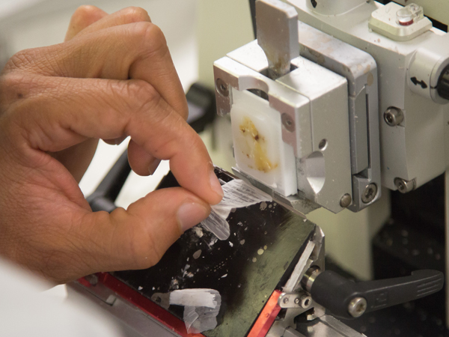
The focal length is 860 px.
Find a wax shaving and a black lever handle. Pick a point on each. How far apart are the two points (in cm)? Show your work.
Wax shaving: pixel (230, 202), depth ≈ 42.5 cm
Black lever handle: pixel (368, 290), depth ≈ 38.0 cm
Offset across the image ≈ 7.2 cm
Depth offset = 42.5 − 38.0 = 4.5 cm
Distance = √(offset across the image² + depth offset²) = √(7.2² + 4.5²) = 8.5 cm
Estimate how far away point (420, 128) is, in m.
0.390
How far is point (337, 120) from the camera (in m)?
0.371
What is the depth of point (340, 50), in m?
0.377
